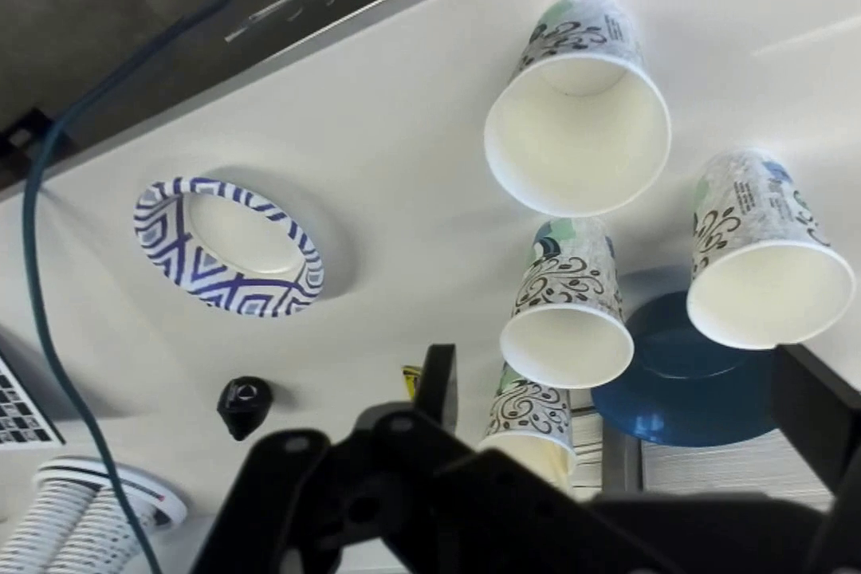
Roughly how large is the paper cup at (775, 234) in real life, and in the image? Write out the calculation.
Physical size ≈ 12.2 cm
Edge pixels: (766, 348), (781, 165)
Size in pixels = sqrt((781 - 766)^2 + (348 - 165)^2) = 184 px
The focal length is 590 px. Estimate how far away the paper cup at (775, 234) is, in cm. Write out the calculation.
Distance from the camera = focal length * physical size / size in pixels = 590 * 12.2 / 184 = 39.1 cm
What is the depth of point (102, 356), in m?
0.72
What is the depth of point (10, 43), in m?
1.29
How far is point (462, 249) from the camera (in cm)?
50.8
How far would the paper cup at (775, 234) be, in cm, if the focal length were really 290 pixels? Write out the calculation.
Distance from the camera = focal length * physical size / size in pixels = 290 * 12.2 / 184 = 19.2 cm
